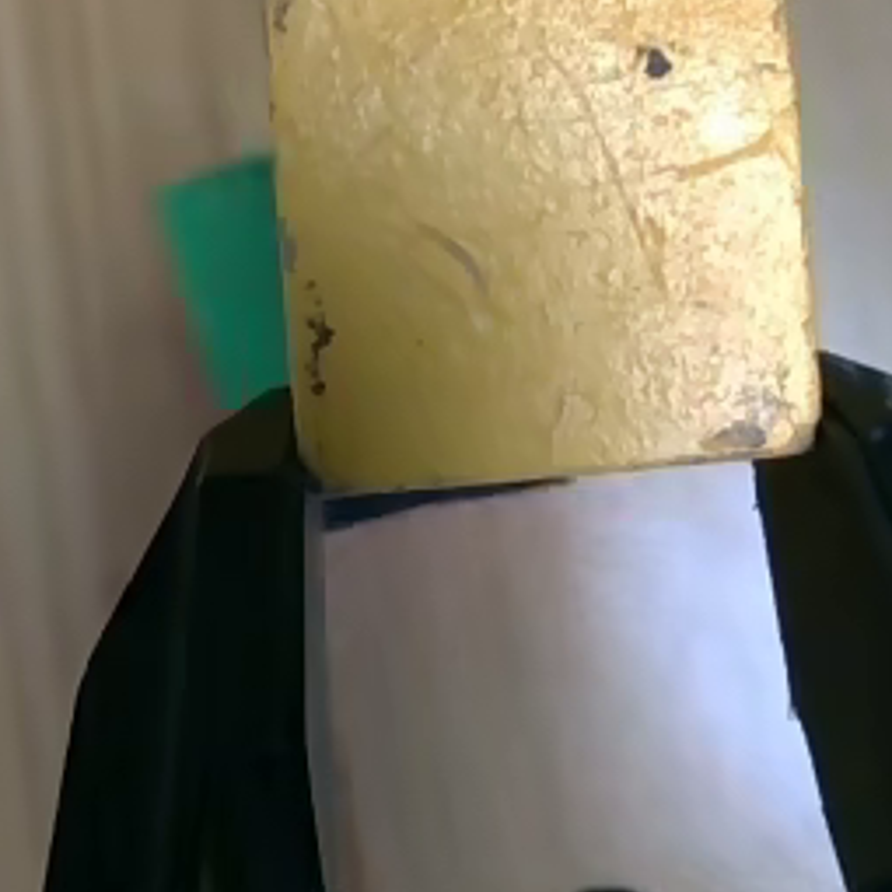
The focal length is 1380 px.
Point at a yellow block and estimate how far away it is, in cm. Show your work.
Pixel: (550, 197)
Edge pixels: (286, 223), (799, 182)
Apparent size = √((799 - 286)² + (223 - 182)²) = 515 px
Physical size ≈ 3.6 cm
Distance from the camera = focal length · physical size / apparent size = 1380 · 3.6 / 515 = 9.6 cm
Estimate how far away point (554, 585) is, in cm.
24.2
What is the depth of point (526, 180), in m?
0.10
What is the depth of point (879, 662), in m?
0.09
